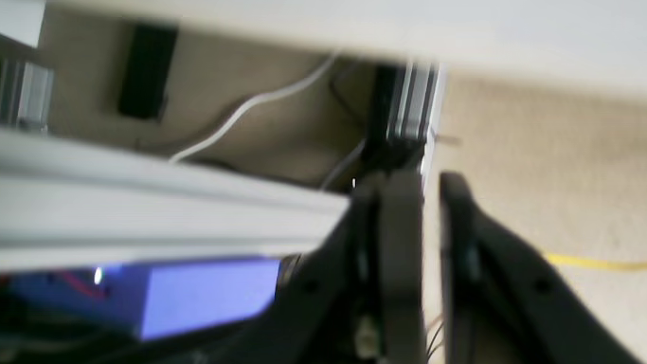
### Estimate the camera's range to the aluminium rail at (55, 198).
Approx. 235 millimeters

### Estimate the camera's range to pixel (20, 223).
Approx. 225 millimeters

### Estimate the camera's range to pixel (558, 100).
Approx. 819 millimeters

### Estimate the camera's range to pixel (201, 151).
Approx. 1054 millimeters

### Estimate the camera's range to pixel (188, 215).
Approx. 308 millimeters

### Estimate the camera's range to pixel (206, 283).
Approx. 325 millimeters

